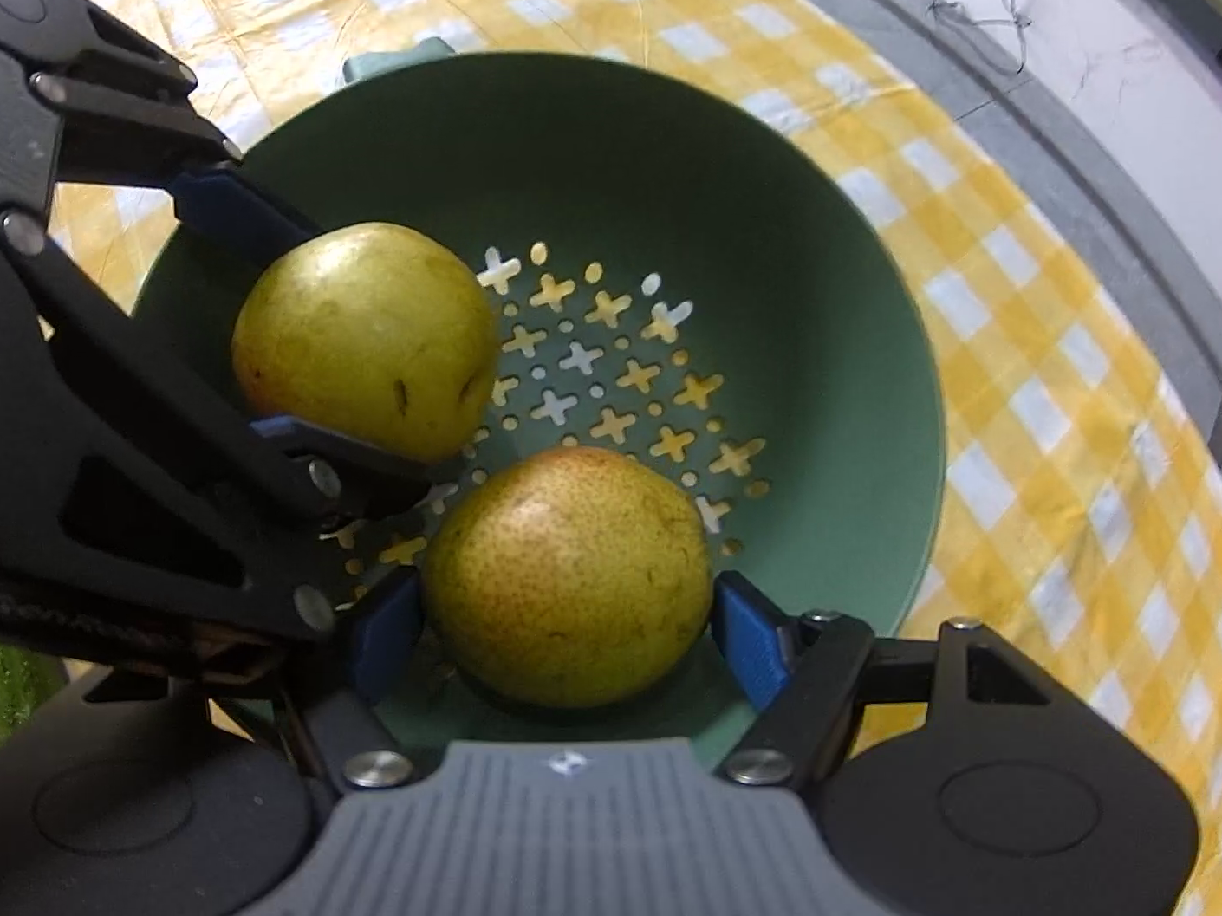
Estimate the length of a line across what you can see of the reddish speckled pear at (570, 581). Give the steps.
Real span ≈ 5.8 cm
Endpoints: (453, 652), (696, 506)
Apparent span = √((696 - 453)² + (652 - 506)²) = 283 px
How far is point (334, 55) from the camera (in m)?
0.276
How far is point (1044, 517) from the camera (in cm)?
21.3
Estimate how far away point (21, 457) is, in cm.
5.0
